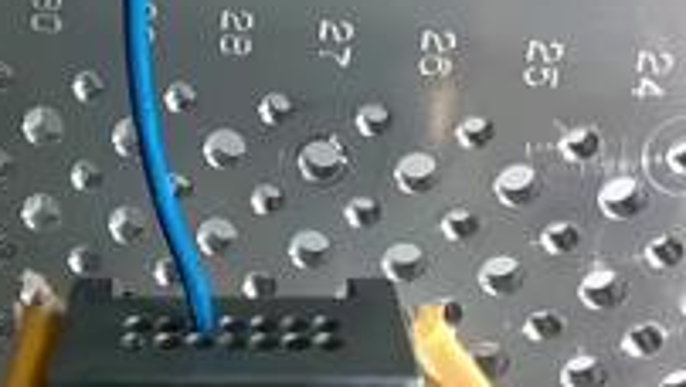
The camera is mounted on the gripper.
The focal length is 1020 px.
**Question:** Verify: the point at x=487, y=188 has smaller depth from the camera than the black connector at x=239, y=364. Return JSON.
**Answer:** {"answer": false}

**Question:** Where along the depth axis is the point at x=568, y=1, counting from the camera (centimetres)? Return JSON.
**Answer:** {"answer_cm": 20.1}

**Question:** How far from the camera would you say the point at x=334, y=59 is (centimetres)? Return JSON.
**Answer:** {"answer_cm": 20.6}

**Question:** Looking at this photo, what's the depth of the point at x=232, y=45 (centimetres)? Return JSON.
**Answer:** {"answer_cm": 20.6}

